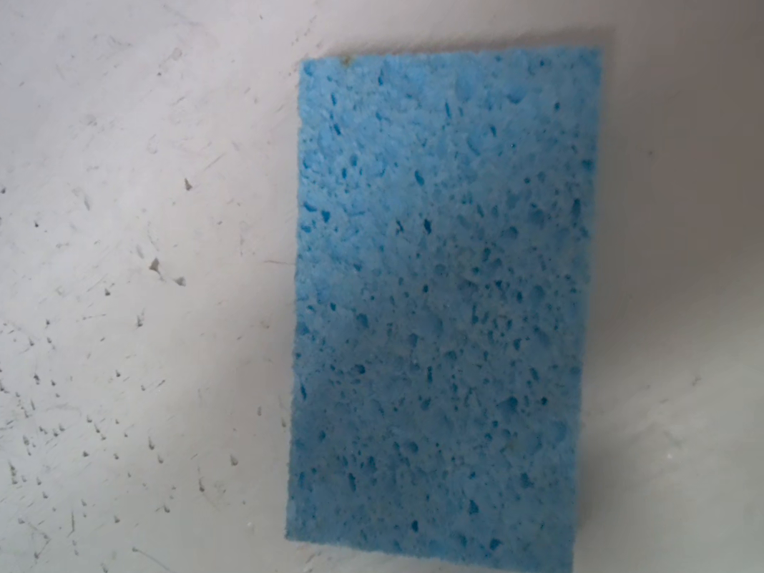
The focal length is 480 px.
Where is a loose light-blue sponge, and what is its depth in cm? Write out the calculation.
Position in the image: (442, 310)
Edge pixels: (296, 296), (587, 313)
Span in the image = √((587 - 296)² + (313 - 296)²) = 291 px
Actual span ≈ 7.3 cm
Depth = focal length · actual span / span in the image = 480 · 7.3 / 291 = 12.0 cm
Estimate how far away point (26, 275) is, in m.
0.159
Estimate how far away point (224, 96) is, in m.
0.143
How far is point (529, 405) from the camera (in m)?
0.115
